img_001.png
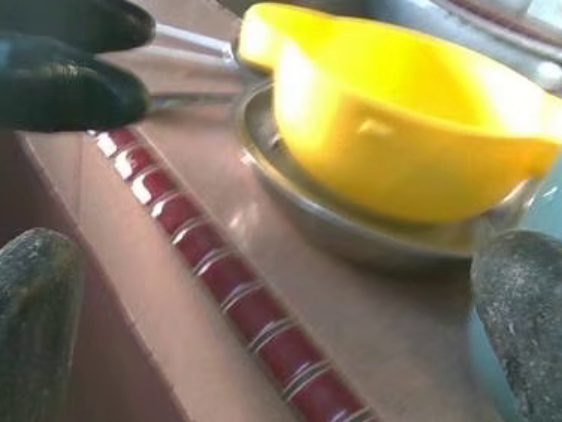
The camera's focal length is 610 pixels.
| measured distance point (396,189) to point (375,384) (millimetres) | 66 |
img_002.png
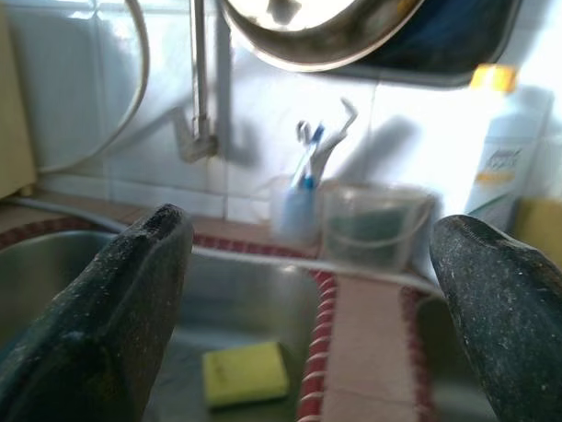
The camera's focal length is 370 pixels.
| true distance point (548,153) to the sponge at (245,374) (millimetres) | 429 |
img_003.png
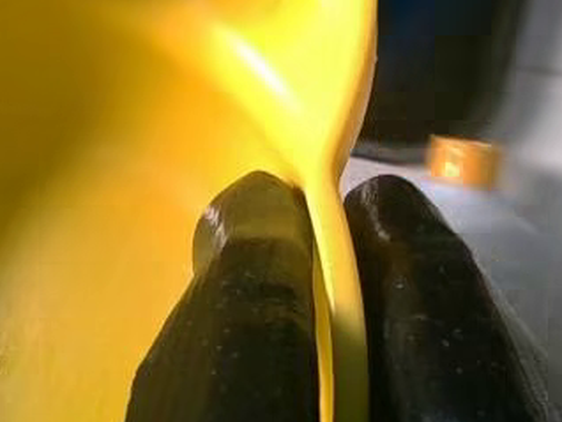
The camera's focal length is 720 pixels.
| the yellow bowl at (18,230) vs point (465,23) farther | point (465,23) |
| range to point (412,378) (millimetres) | 62 |
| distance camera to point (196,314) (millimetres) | 66 |
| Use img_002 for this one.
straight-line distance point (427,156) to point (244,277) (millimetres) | 275 |
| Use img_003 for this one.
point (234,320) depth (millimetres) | 63 |
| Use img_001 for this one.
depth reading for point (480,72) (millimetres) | 284 |
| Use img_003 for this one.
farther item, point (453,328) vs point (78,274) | point (78,274) |
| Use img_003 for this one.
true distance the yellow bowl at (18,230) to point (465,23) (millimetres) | 325 |
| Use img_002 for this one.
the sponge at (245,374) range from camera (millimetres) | 447 |
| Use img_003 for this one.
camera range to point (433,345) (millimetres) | 64 |
